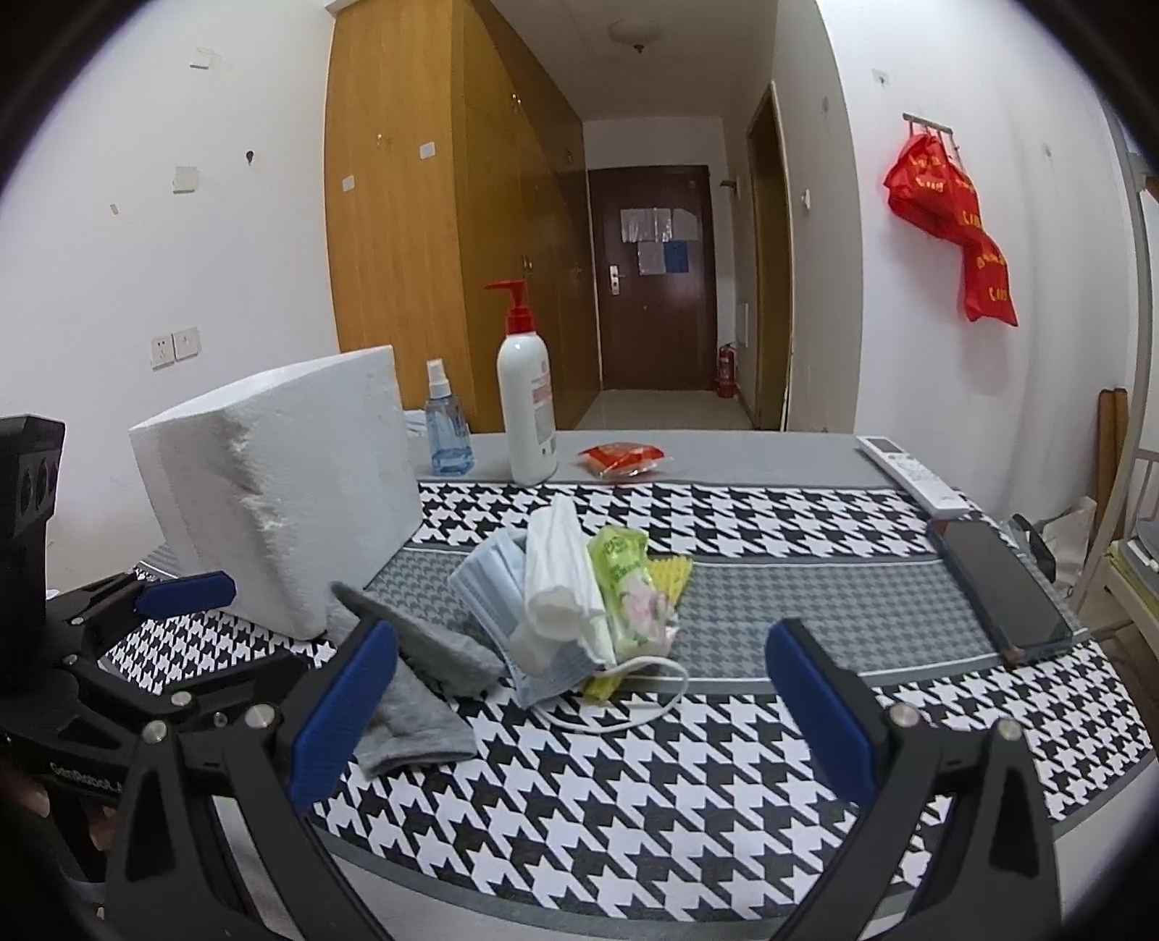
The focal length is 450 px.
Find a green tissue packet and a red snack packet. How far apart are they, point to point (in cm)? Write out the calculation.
Green tissue packet: pixel (627, 587), depth ≈ 21.2 cm
Red snack packet: pixel (621, 460), depth ≈ 42.4 cm
Gap in the image plane ≈ 7.8 cm
Depth gap = 42.4 - 21.2 = 21.2 cm
Straight-line distance = sqrt(gap in the image plane^2 + depth gap^2) = sqrt(7.8^2 + 21.2^2) = 22.6 cm
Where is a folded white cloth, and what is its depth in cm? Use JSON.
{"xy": [558, 580], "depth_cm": 17.3}
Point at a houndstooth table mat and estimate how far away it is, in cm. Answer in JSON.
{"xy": [653, 768], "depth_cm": 16.6}
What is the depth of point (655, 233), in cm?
329.4
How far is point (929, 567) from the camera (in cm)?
25.7
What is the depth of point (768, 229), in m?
2.17
